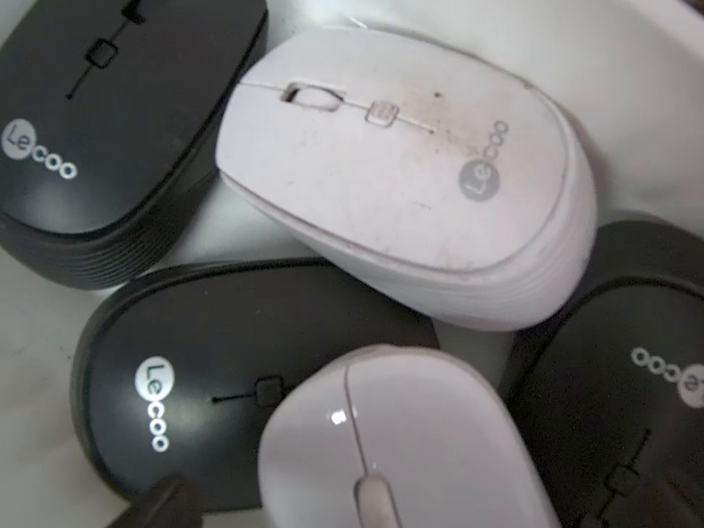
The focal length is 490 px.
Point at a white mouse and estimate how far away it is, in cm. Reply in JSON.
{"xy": [411, 156], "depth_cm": 10.9}
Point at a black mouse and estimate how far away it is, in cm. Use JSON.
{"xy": [94, 110], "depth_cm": 12.0}
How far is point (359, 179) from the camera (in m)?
0.109
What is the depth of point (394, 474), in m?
0.094
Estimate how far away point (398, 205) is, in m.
0.107
